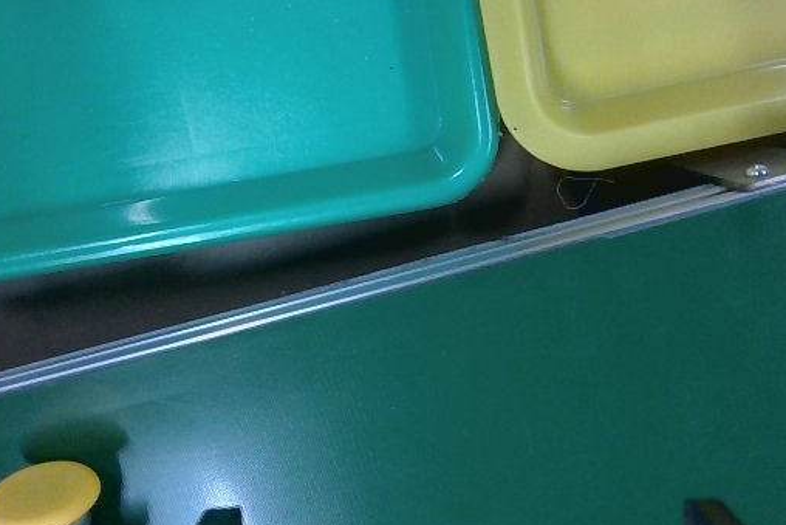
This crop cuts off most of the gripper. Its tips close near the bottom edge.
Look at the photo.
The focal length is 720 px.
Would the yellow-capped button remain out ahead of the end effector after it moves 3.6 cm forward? Yes.
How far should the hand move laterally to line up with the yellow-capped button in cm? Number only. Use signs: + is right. -14.0
